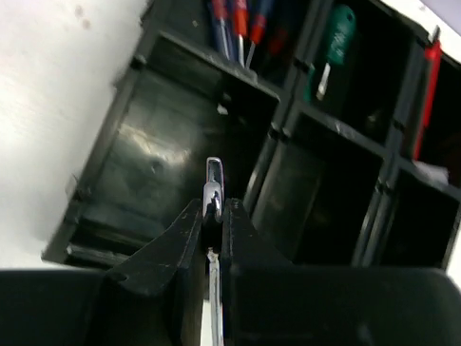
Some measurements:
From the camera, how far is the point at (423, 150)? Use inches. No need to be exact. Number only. 17
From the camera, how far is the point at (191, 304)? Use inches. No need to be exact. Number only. 4
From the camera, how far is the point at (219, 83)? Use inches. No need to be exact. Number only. 11
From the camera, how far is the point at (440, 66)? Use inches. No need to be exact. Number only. 17
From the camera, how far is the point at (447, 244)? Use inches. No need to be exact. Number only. 15
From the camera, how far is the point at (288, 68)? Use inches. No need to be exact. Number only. 11
